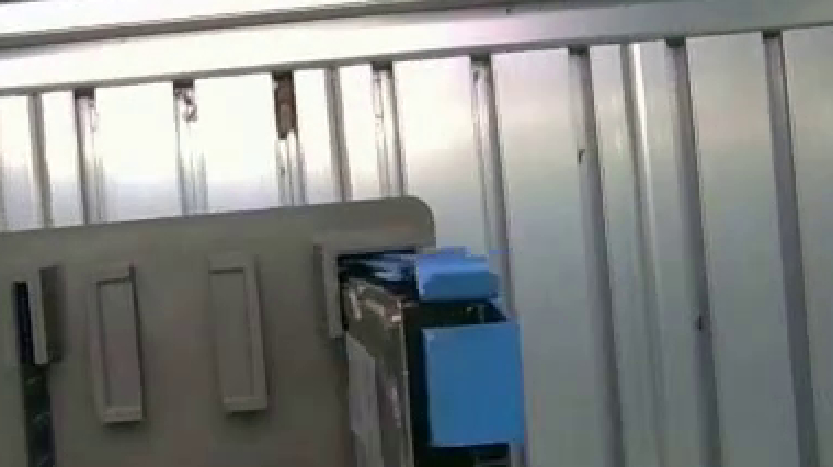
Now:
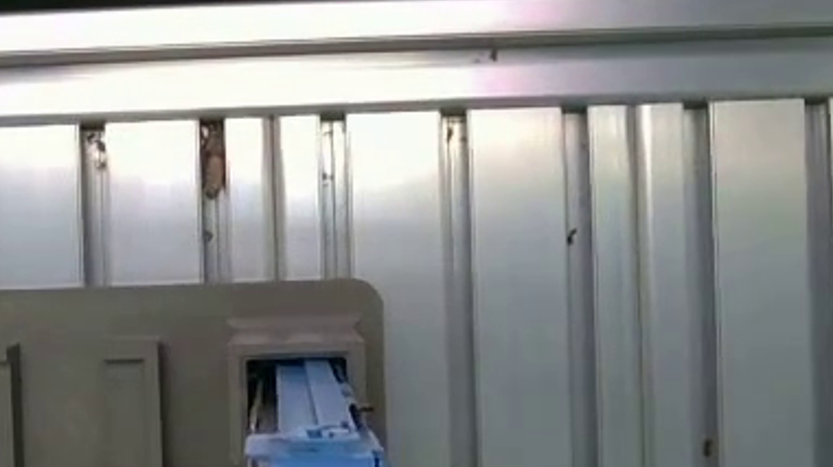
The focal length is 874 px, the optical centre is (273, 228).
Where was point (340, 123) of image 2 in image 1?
[387, 71]
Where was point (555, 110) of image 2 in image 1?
[563, 51]
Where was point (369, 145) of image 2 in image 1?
[412, 88]
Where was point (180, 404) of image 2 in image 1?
[273, 306]
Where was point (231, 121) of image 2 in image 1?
[298, 73]
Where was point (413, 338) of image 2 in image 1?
[458, 244]
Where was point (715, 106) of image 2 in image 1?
[691, 42]
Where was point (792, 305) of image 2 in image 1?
[762, 200]
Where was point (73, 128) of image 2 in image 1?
[168, 85]
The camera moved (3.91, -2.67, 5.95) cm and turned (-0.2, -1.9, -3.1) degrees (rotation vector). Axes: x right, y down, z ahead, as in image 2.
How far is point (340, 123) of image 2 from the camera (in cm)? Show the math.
Match in image 1: (387, 71)
Lens distortion: small
Without the rotation = (387, 71) rotated by (0.2, 1.9, 3.1) degrees = (425, 74)
Shift in x = 425 - 340 = 85 px
Pixels from centre = 425 - 273 = 152 px
Depth = (focal length × move right - pixels from centre × move ahead) / shift = (874 × 3.91 - 152 × 5.95) / 85 = (3417.34 - 904.4) / 85 = 2512.94 / 85 = 29.6 cm
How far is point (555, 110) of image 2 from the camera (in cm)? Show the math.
Match in image 1: (563, 51)
Lens distortion: small
Without the rotation = (563, 51) rotated by (0.2, 1.9, 3.1) degrees = (605, 63)
Shift in x = 605 - 555 = 50 px
Pixels from centre = 605 - 273 = 332 px
Depth = (focal length × move right - pixels from centre × move ahead) / shift = (874 × 3.91 - 332 × 5.95) / 50 = (3417.34 - 1975.4) / 50 = 1441.94 / 50 = 28.8 cm
